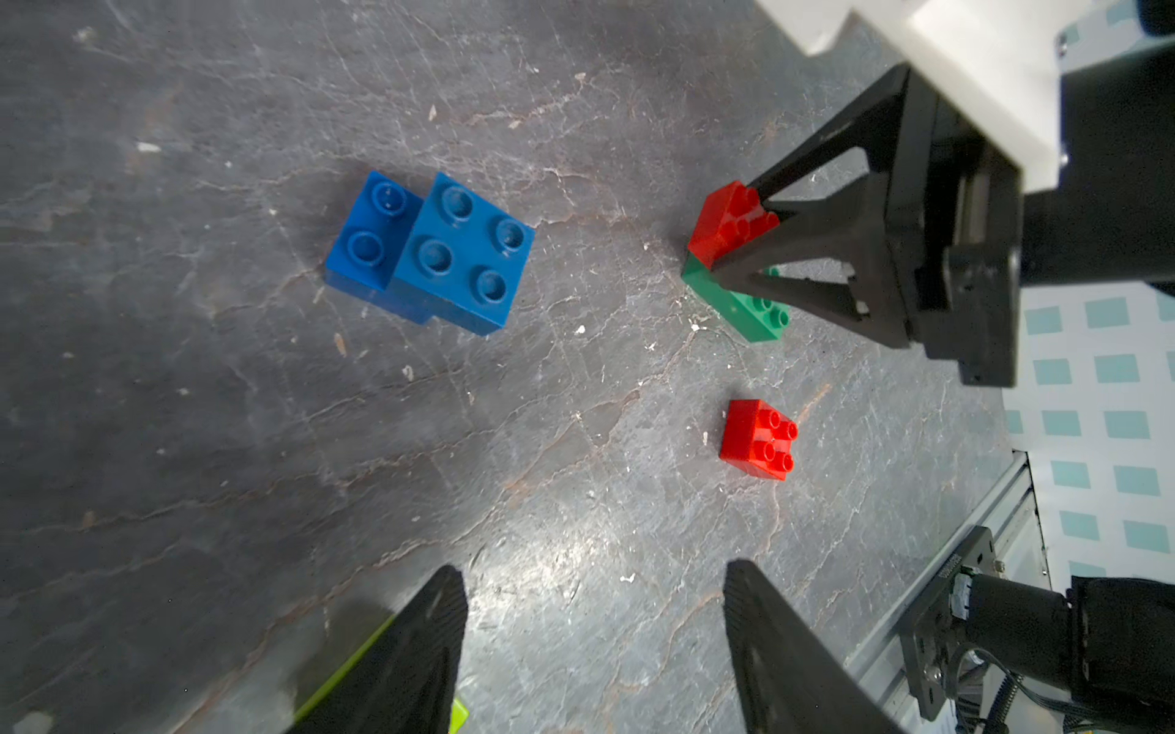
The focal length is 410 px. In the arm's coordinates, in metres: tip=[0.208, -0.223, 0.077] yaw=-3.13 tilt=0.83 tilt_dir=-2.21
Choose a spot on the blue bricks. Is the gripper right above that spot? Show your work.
Blue bricks: at (432, 250)
Where the gripper would land: (490, 532)
Gap right in the picture ≈ -0.034 m
Gap up in the picture ≈ 0.079 m
Picture right, in the arm's axes = (cos(yaw), sin(yaw)) = (cos(-3.13), sin(-3.13)) = (-1.000, -0.012)
Picture up, in the arm's axes = (-sin(yaw), cos(yaw)) = (0.012, -1.000)
Move = gap right * picture right + gap up * picture up = -0.034 * (-1.000, -0.012) + 0.079 * (0.012, -1.000) = (0.035, -0.079) m
Target = tip + move = (0.208, -0.223) + (0.035, -0.079) = (0.243, -0.302) m
Distance to move = sqrt(0.035^2 + (-0.079)^2) = 0.086 m
Lined up (within 0.02 m)? 0.086 >= 0.02, so no
